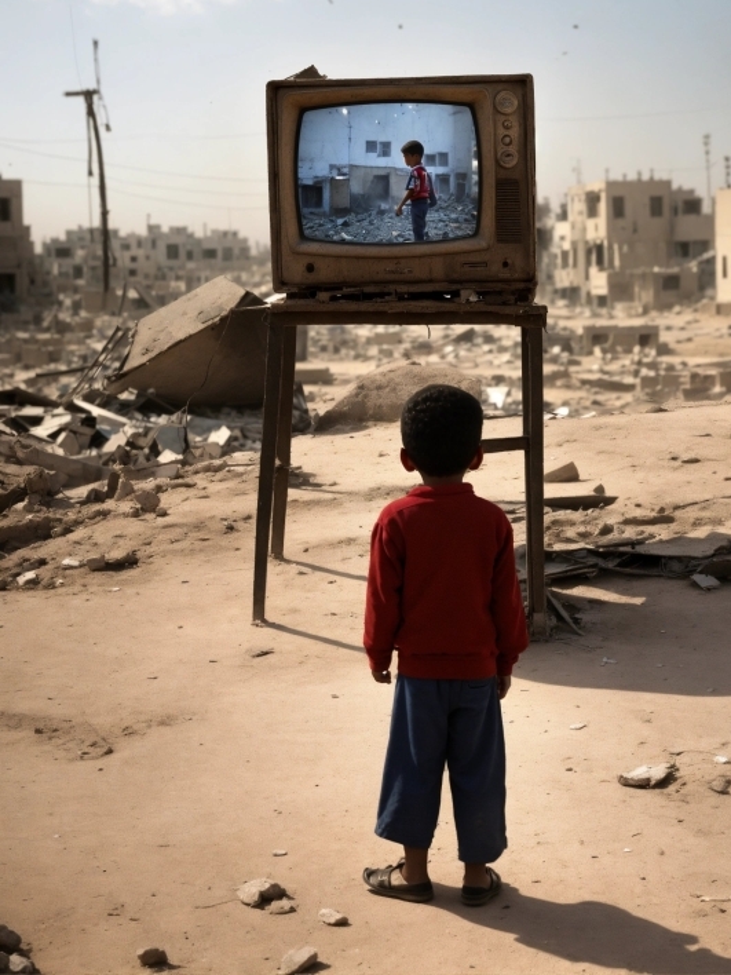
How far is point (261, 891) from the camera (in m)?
2.822
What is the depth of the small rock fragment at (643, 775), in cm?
350.2
